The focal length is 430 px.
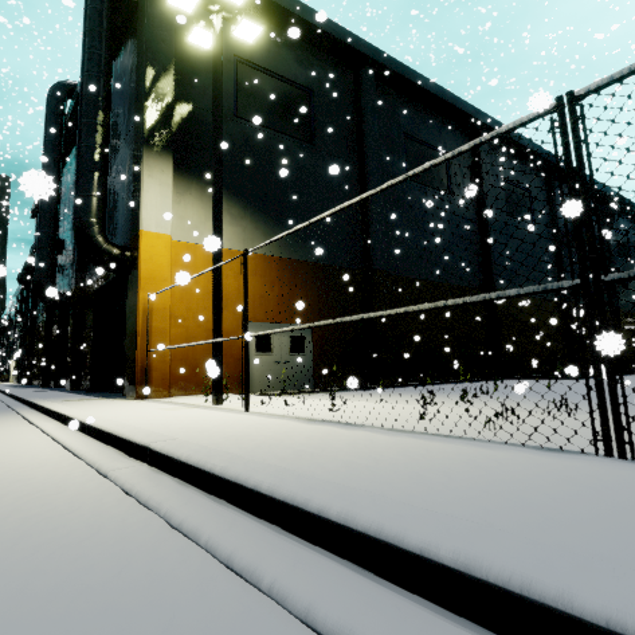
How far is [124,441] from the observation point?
16.4ft

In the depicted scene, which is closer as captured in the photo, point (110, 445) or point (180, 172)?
point (110, 445)

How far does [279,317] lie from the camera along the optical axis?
16.0 metres

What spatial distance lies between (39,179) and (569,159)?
3967mm

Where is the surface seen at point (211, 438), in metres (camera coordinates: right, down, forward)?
(-1.20, 1.34, 4.78)

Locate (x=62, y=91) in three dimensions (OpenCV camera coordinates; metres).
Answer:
(-13.79, -12.19, 21.67)

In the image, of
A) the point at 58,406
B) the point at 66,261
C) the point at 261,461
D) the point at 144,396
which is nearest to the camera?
the point at 261,461

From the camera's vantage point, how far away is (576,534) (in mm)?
1973

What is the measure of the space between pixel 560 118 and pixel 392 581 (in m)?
3.87

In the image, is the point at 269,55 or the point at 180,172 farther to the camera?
the point at 269,55

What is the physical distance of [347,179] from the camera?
1918 cm

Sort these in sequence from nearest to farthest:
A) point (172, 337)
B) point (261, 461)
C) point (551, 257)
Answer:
point (261, 461) < point (172, 337) < point (551, 257)

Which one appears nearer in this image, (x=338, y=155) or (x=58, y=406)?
(x=58, y=406)

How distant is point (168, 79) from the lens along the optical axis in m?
13.5

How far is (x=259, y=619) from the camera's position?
1.78 meters

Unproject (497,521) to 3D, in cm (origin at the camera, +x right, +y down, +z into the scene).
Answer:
(83, 95, 213)

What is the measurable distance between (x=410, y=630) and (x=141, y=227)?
12.8 m

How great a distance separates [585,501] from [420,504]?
875 mm

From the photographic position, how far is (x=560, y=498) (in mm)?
2482

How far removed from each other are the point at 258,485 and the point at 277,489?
0.19 metres

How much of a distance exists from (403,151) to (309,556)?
22679 mm

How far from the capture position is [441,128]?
81.1 feet

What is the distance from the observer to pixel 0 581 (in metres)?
2.08
